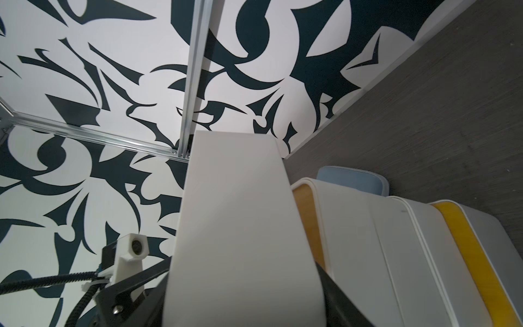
Operator: fingers to the blue-grey soft pouch how far
Round it. Write numbers in words.
Robot: Thirty-seven centimetres.
